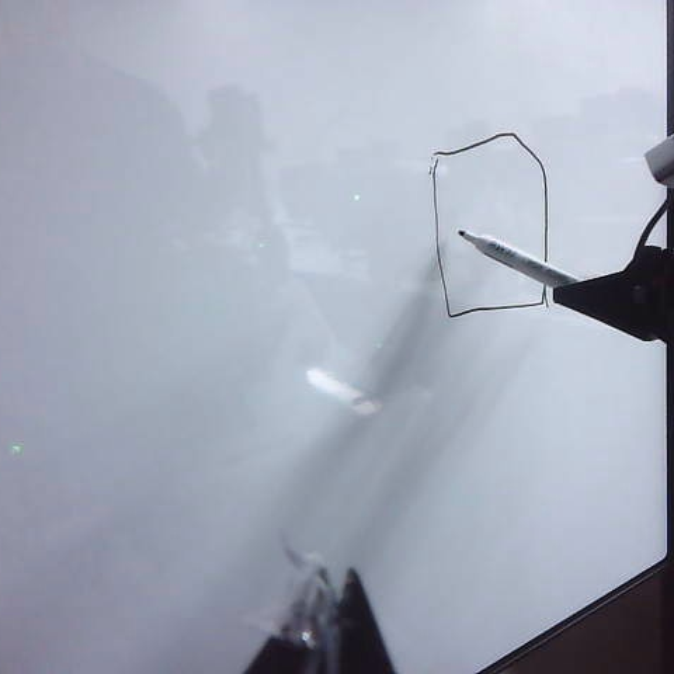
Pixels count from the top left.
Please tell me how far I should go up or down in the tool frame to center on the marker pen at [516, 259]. Down: 10 centimetres.
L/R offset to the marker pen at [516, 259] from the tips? Right: 10 centimetres.
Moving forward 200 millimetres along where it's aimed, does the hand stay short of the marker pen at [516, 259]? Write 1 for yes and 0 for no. 1
